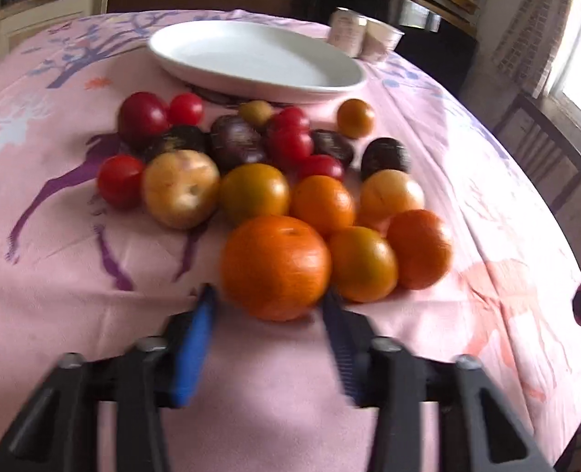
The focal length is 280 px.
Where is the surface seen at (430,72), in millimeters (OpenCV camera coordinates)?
(740, -822, 1151)

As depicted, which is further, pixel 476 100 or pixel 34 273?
pixel 476 100

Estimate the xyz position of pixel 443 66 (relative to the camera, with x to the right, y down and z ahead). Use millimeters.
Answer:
(826, -864, 1130)

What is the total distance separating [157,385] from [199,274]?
75 millimetres

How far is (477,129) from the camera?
1.222 ft

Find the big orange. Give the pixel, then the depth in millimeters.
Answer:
(275, 266), 104 millimeters

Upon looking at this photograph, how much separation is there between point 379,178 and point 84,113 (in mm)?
243

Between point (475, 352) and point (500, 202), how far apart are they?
8.31 inches

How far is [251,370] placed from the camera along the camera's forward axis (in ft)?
0.36

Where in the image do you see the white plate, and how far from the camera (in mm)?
(258, 59), 311 mm

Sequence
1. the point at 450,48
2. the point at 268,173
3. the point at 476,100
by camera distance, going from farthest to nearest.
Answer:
the point at 476,100
the point at 450,48
the point at 268,173

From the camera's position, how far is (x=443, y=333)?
5.58 inches

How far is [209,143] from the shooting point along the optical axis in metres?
0.16

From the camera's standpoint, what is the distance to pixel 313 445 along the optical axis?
0.10 metres

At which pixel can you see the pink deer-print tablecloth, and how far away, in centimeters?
(41, 310), 9.3 centimeters

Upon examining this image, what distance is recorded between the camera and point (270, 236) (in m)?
0.11

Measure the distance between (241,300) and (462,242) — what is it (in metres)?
0.18

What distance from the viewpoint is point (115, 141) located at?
6.76 inches

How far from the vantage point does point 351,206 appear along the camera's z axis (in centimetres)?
15.1

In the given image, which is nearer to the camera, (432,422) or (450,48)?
(432,422)
